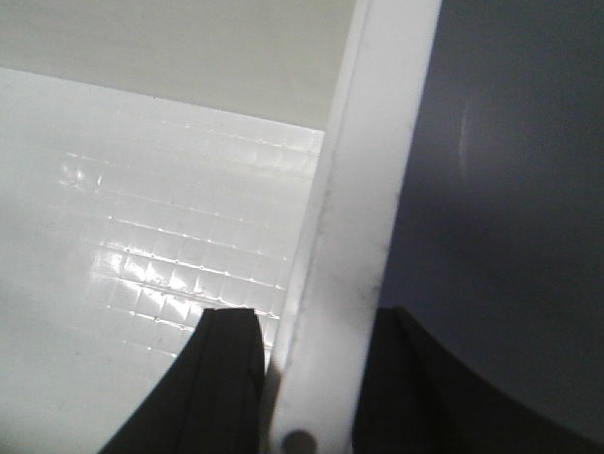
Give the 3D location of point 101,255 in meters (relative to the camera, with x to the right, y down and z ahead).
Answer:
(-0.133, 0.019, 0.322)

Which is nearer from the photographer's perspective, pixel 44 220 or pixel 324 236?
pixel 324 236

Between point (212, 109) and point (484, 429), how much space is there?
0.300 m

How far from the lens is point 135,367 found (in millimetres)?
313

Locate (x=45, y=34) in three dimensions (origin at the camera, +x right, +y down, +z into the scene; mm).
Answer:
(-153, -115, 288)

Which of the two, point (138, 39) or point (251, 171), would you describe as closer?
point (138, 39)

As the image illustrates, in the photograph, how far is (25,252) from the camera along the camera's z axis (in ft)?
1.112

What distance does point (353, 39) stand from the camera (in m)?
0.095

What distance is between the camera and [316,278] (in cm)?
8.6

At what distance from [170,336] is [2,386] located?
11.9cm

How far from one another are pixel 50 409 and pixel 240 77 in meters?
0.242

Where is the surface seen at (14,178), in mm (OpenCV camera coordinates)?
(-206, -35, 348)

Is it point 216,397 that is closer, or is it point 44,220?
point 216,397

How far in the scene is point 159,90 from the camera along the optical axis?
329mm

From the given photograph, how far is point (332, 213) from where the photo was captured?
89mm

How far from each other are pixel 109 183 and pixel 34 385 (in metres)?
0.140

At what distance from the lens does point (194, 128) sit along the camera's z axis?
12.99 inches

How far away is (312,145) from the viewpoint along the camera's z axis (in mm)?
330

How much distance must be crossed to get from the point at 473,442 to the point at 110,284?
0.293 m

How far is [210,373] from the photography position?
0.286 feet

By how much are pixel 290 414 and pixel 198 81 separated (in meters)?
0.255

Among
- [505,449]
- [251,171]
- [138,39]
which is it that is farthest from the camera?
[251,171]

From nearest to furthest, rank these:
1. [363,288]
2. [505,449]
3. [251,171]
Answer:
1. [505,449]
2. [363,288]
3. [251,171]
